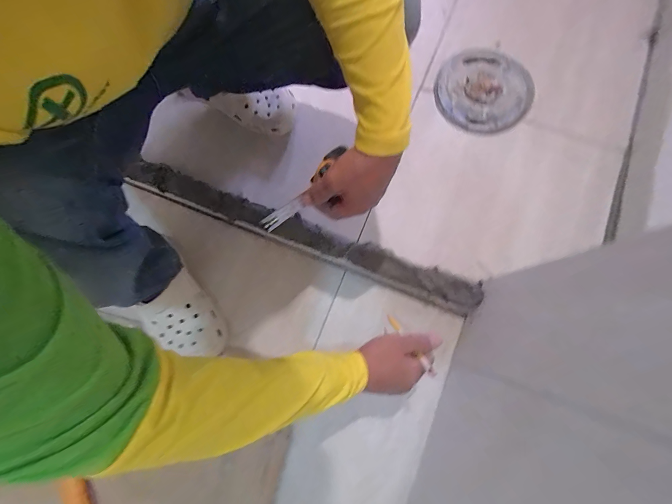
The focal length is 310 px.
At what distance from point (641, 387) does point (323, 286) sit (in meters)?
0.450

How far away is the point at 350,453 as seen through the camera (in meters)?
0.533

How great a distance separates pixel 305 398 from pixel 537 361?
341 mm

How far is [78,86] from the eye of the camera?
0.176 metres

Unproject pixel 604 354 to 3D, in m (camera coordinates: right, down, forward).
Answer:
(0.320, 0.122, 0.373)

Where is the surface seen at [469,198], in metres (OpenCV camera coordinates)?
(0.266, -0.107, 0.625)

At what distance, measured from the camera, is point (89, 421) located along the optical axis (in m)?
0.201

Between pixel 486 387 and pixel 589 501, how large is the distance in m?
0.171

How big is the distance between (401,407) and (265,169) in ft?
1.677

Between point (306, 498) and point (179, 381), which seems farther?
point (306, 498)

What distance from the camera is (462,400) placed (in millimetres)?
528

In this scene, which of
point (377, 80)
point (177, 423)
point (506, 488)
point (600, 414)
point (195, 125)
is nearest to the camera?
point (177, 423)

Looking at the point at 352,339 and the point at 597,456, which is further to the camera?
the point at 352,339

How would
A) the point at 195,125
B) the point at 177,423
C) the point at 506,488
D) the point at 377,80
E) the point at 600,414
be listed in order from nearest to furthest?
1. the point at 177,423
2. the point at 377,80
3. the point at 600,414
4. the point at 506,488
5. the point at 195,125

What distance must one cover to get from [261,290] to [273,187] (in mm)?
210

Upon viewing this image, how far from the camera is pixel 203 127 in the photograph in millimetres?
624

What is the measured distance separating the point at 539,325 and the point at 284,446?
0.442 metres

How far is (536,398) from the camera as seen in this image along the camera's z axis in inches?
17.92

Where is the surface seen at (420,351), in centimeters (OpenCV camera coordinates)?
(11.3, 13.2, 41.5)

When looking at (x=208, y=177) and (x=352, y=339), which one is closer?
(x=352, y=339)

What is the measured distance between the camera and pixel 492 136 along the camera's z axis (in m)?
0.636

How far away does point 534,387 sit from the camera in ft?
1.492

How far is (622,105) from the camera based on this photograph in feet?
2.088
